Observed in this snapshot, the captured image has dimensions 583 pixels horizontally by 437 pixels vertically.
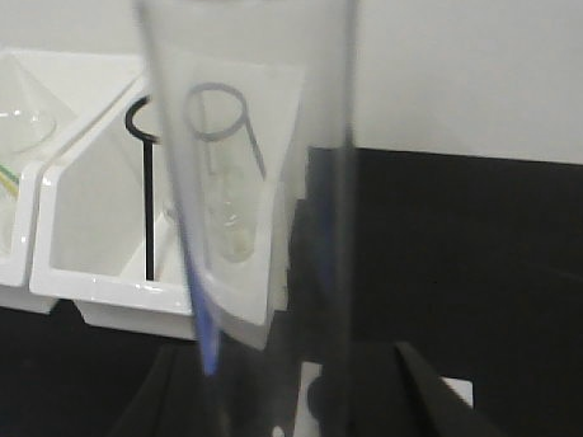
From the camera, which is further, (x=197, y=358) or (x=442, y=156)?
(x=442, y=156)

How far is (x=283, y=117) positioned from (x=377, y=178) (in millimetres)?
463

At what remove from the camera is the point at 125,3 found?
0.594m

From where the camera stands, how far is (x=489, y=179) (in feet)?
1.801

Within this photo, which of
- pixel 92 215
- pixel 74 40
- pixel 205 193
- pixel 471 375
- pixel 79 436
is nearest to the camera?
pixel 205 193

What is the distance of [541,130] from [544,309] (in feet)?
0.647

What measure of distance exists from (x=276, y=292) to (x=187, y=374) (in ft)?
0.080

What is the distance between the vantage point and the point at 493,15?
0.511 metres

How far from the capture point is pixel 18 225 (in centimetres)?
39.7

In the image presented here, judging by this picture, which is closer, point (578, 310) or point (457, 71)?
point (578, 310)

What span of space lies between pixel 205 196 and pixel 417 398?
4.2 centimetres

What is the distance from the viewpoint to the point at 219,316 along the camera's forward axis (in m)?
0.083

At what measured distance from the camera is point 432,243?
1.596 feet

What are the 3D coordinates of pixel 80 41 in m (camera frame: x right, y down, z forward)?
(-0.187, -0.157, 0.558)

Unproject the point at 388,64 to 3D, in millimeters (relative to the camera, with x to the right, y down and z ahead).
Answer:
(86, -137, 560)

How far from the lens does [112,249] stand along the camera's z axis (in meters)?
0.448

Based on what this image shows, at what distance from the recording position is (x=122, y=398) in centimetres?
38.2

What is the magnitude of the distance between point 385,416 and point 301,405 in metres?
0.012

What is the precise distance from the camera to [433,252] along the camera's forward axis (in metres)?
0.477

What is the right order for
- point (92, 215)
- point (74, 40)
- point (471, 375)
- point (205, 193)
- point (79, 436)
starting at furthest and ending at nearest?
point (74, 40) → point (92, 215) → point (471, 375) → point (79, 436) → point (205, 193)

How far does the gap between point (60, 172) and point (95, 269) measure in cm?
7.7

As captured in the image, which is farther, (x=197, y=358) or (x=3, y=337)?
(x=3, y=337)

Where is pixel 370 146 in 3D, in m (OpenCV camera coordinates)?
(0.077, -0.070, 0.611)
